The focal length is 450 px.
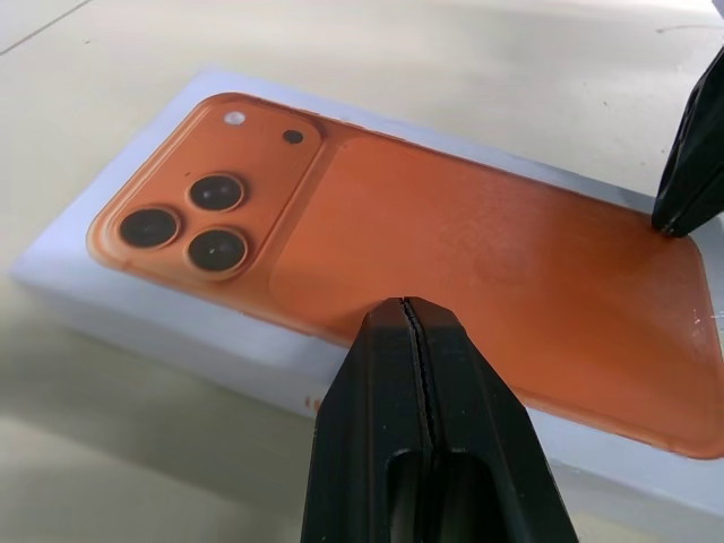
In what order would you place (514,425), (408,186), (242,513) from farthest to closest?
1. (408,186)
2. (242,513)
3. (514,425)

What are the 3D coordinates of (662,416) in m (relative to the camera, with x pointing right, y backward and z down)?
(0.062, -0.092, 0.030)

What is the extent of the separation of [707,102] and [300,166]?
0.359 feet

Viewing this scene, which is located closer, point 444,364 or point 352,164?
point 444,364

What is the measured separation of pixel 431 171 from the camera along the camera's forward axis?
0.13m

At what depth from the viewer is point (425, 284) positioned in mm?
108

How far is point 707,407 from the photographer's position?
9.3 cm

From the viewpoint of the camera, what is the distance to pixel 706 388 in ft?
0.32

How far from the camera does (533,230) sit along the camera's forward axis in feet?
0.40

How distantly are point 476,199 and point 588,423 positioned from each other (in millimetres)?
65

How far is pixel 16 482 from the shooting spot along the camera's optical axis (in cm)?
9.8

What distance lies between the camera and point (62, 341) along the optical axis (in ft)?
0.38

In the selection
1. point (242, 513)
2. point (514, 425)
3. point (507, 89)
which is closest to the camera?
point (514, 425)

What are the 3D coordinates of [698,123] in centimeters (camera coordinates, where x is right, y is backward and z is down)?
(8.8, -11.6, -3.9)

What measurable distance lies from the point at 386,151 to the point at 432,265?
4.1 centimetres

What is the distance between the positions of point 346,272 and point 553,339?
0.05 m

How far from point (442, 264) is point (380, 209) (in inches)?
0.88

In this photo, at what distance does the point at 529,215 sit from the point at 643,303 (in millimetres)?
37

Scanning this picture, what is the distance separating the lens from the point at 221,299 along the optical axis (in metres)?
0.10

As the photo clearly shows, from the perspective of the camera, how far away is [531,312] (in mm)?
106

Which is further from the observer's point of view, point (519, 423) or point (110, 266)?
point (110, 266)

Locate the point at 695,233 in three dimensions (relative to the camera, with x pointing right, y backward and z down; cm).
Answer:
(9.5, -12.6, -1.1)

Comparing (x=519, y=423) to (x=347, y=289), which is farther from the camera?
(x=347, y=289)
